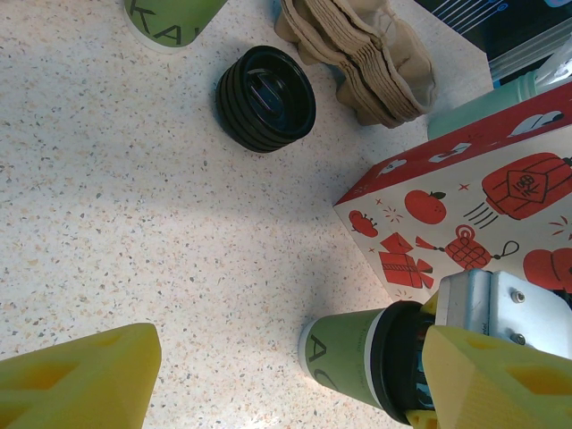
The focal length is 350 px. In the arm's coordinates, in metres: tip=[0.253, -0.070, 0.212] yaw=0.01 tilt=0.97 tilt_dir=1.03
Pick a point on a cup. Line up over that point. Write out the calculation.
Cup: at (352, 362)
Going straight down, the gripper lands at: (122, 329)
Gap right in the image ~ 0.147 m
Gap up in the image ~ -0.023 m
Image right, in the arm's axes = (cos(yaw), sin(yaw)) = (cos(0.01), sin(0.01)) = (1.000, 0.010)
Image up, in the arm's axes = (-sin(yaw), cos(yaw)) = (-0.010, 1.000)
Move = gap right * image right + gap up * image up = 0.147 * (1.000, 0.010) + (-0.023) * (-0.010, 1.000) = (0.147, -0.022) m
Goal = tip + move = (0.253, -0.070) + (0.147, -0.022) = (0.400, -0.092) m
Distance to move = sqrt(0.147**2 + (-0.022)**2) = 0.149 m
Already lined up (within 0.02 m)? 0.149 >= 0.02, so no
